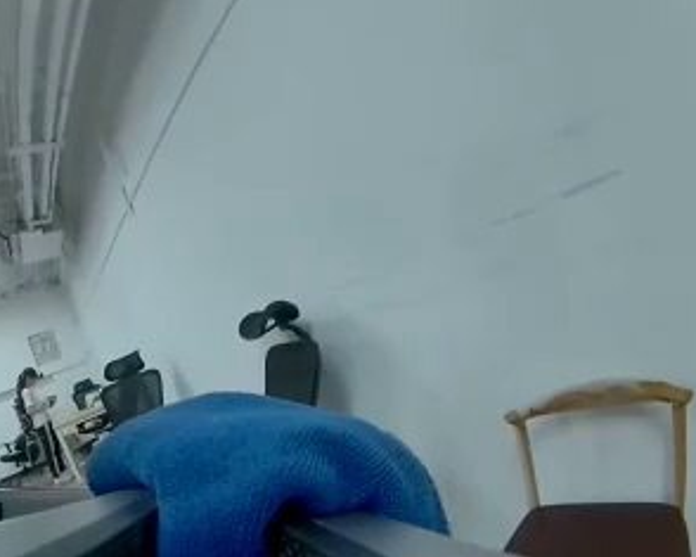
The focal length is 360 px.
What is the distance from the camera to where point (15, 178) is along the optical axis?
2.185 metres

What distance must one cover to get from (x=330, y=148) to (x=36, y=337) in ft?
17.385

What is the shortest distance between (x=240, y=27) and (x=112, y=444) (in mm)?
1477

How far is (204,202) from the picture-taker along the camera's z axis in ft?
5.172

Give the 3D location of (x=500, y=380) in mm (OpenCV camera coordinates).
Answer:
(417, 257, 969)

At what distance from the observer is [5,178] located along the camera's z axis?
2386 millimetres

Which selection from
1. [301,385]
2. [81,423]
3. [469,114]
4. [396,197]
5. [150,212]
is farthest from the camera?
[81,423]

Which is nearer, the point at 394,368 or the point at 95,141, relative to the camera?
the point at 394,368

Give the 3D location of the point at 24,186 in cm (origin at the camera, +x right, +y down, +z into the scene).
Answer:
(-235.5, -81.2, 195.6)

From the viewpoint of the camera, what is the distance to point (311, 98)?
3.603ft

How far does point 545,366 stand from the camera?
2.914 ft

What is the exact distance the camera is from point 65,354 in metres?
4.062

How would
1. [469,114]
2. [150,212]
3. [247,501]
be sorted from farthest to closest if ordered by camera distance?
[150,212] > [469,114] > [247,501]

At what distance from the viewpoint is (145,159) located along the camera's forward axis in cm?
179.3

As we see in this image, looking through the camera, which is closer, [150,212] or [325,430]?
[325,430]

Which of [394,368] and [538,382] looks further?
[394,368]

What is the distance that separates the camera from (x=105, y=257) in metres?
2.661

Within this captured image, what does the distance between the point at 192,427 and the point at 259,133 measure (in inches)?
52.80

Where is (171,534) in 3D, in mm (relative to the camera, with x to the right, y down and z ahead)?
(-39, 64, 67)

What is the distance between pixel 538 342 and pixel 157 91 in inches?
74.28

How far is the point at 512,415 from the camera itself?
81.9 cm

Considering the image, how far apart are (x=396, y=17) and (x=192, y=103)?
98.1 cm

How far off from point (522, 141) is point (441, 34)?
31.2 centimetres
